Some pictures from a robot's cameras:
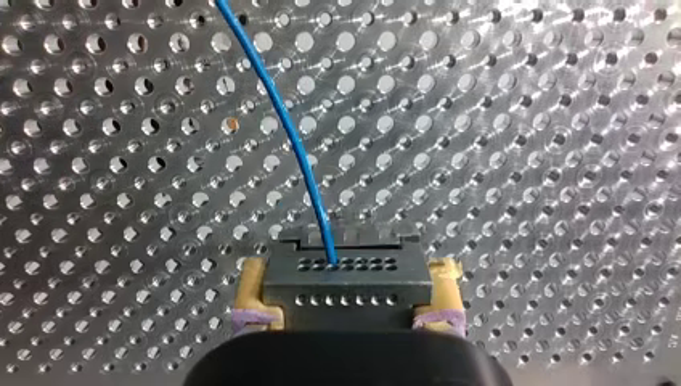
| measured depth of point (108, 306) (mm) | 283 |
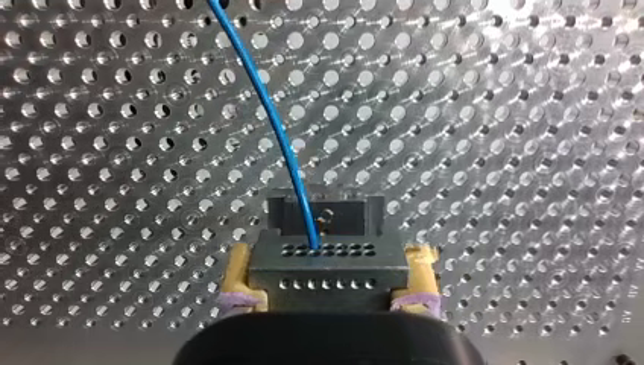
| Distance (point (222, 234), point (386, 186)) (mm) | 110 |
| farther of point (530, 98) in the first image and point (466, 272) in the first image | point (466, 272) in the first image |
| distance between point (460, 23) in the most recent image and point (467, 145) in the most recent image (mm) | 69 |
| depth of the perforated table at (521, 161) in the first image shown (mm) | 255 |
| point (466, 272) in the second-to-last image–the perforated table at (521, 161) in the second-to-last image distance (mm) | 71 |
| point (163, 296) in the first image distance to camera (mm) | 281 |
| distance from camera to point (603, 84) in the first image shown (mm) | 241 |
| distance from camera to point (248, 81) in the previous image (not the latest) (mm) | 238 |
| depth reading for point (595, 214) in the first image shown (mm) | 267 |
